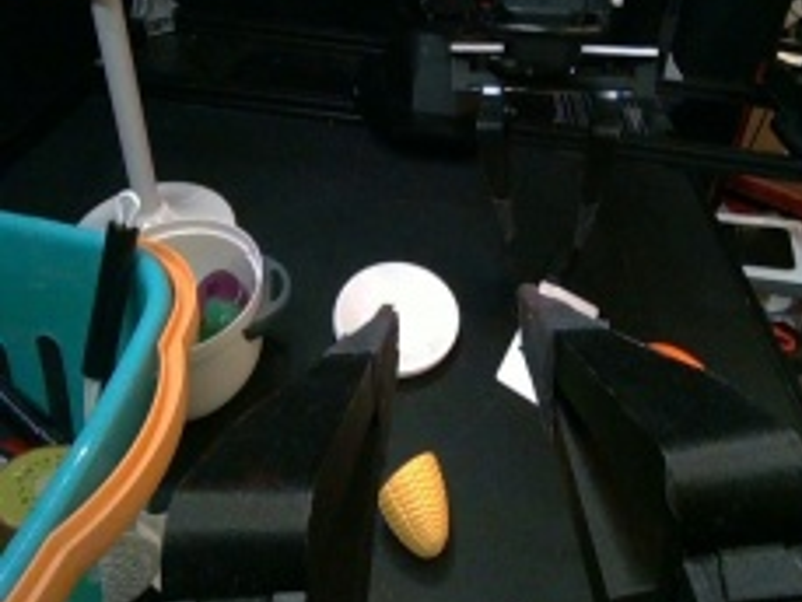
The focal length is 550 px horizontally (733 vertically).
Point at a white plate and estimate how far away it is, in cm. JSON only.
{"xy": [425, 302], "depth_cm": 47.1}
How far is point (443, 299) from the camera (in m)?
0.474
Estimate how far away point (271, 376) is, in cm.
41.8
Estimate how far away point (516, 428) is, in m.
0.403
